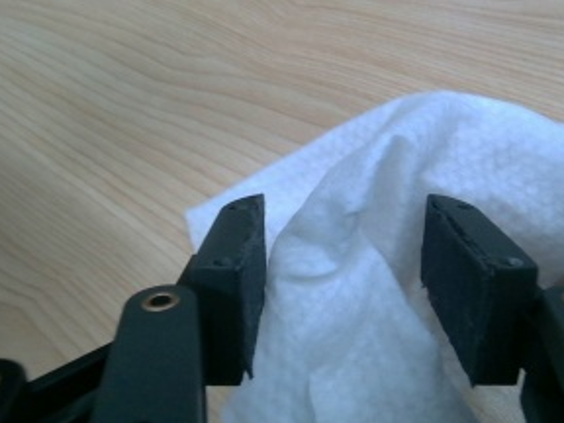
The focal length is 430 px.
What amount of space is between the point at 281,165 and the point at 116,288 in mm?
66

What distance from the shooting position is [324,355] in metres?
0.09

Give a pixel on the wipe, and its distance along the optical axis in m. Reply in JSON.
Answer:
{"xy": [443, 155], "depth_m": 0.111}

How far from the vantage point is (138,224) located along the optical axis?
151 millimetres

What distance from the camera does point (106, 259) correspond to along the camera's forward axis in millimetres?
146

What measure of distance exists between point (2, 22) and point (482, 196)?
283 mm

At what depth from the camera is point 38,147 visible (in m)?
0.19

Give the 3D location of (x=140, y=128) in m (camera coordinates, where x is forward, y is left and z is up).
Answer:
(0.178, 0.058, 0.034)

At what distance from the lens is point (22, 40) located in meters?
0.24

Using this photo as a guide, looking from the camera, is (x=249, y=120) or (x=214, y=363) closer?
(x=214, y=363)

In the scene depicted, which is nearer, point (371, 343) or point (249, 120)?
point (371, 343)

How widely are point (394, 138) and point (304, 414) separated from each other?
70 mm

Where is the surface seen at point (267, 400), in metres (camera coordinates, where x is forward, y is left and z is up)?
(0.088, 0.003, -0.039)

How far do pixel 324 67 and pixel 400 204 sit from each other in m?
0.09

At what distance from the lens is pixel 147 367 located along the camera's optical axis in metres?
0.05

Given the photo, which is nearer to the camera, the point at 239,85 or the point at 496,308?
the point at 496,308

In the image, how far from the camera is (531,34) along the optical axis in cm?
15.5

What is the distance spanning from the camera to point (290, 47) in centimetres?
18.3
